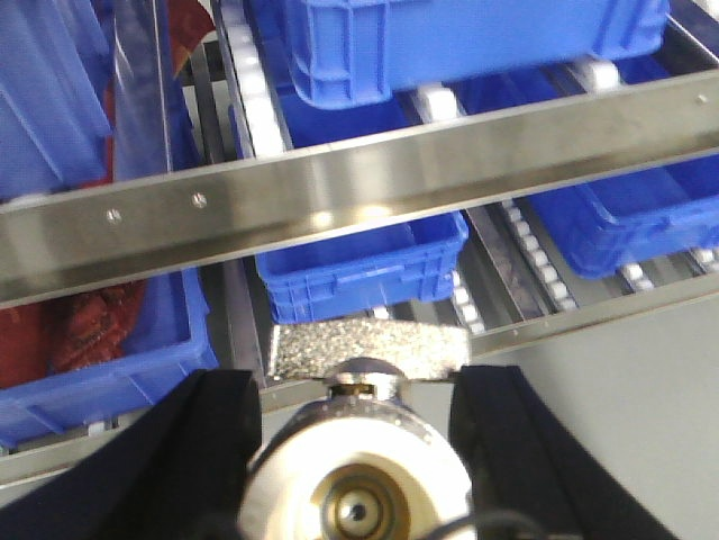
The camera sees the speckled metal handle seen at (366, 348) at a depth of 13.1 centimetres.
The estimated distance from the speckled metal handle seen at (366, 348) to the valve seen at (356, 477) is 3.4 centimetres.
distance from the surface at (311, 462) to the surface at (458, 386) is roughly 3.1 centimetres
